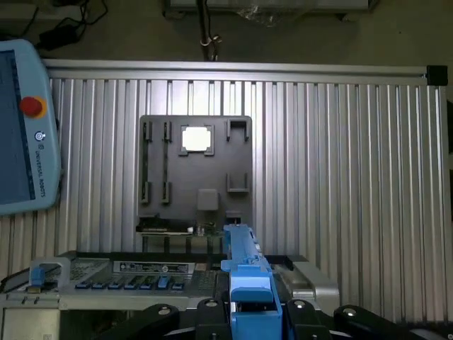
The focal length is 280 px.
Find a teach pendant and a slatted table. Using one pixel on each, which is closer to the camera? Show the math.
Teach pendant: at (25, 127), depth ≈ 47.3 cm
Slatted table: at (340, 178), depth ≈ 52.1 cm
Depths: 47.3 < 52.1
Answer: teach pendant
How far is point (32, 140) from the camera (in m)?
0.473
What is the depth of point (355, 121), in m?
0.529
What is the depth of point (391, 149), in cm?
52.7
